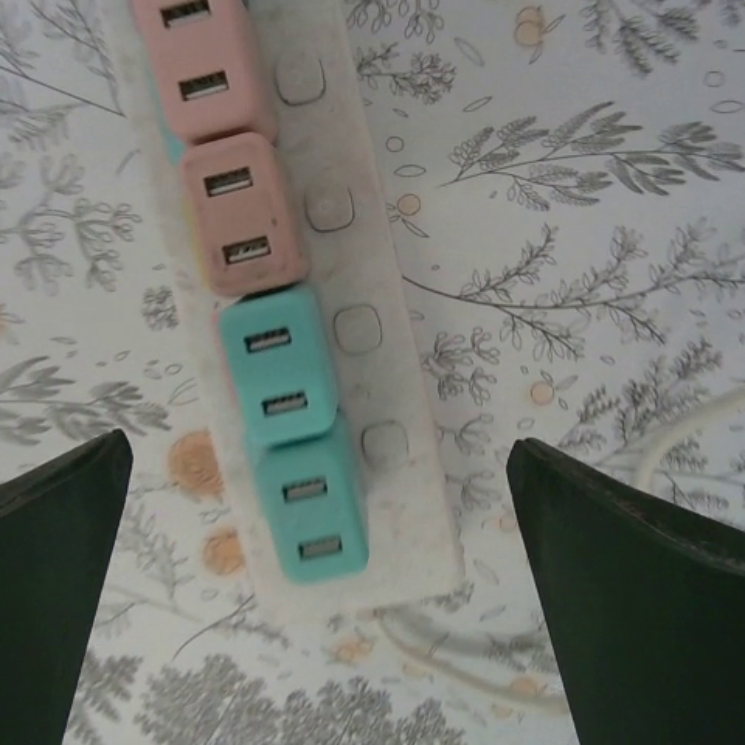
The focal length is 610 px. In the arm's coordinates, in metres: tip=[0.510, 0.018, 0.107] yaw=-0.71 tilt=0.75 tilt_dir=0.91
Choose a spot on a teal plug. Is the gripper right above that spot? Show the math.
Teal plug: at (309, 488)
Going straight down, the gripper lands at: (321, 431)
Offset right in the picture ~ -0.003 m
Offset up in the picture ~ -0.016 m
Picture right, in the arm's axes = (cos(yaw), sin(yaw)) = (cos(-0.71), sin(-0.71)) = (0.758, -0.652)
Picture up, in the arm's axes = (-sin(yaw), cos(yaw)) = (0.652, 0.758)
Move = offset right * picture right + offset up * picture up = -0.003 * (0.758, -0.652) + (-0.016) * (0.652, 0.758) = (-0.013, -0.010) m
New position = tip + move = (0.510, 0.018) + (-0.013, -0.010) = (0.497, 0.008) m
Length of the move = sqrt((-0.013)**2 + (-0.010)**2) = 0.016 m
Lined up (within 0.02 m)? 0.016 < 0.02, so yes
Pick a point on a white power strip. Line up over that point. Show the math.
White power strip: at (326, 148)
Going straight down, the gripper lands at: (321, 431)
Offset right in the picture ~ -0.001 m
Offset up in the picture ~ 0.085 m
Picture right, in the arm's axes = (cos(yaw), sin(yaw)) = (cos(-0.71), sin(-0.71)) = (0.758, -0.652)
Picture up, in the arm's axes = (-sin(yaw), cos(yaw)) = (0.652, 0.758)
Move = offset right * picture right + offset up * picture up = -0.001 * (0.758, -0.652) + 0.085 * (0.652, 0.758) = (0.055, 0.065) m
New position = tip + move = (0.510, 0.018) + (0.055, 0.065) = (0.565, 0.083) m
Length of the move = sqrt(0.055**2 + 0.065**2) = 0.085 m
Lined up already (within 0.02 m)? 0.085 >= 0.02, so no
